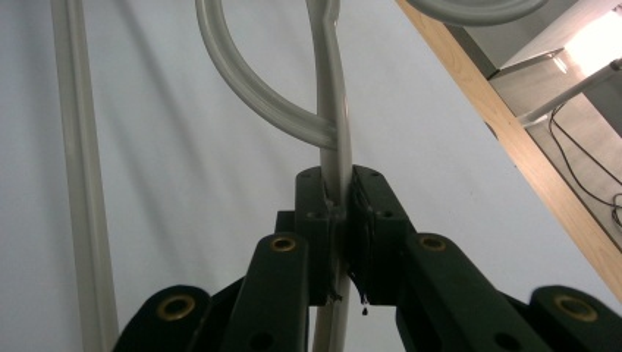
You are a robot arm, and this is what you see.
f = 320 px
Distance of point <580, 21> from the lens, in cm? Round it. Just the number.
153
Estimate the true distance between point <195, 160> and point <580, 21>. [cm] Round it. Just the number.
203
Measure point <137, 305> to point <518, 78>, straight line. [cm] Round it. Just the number.
204
Is point <162, 255> less than 40 centimetres out from the lens?
yes
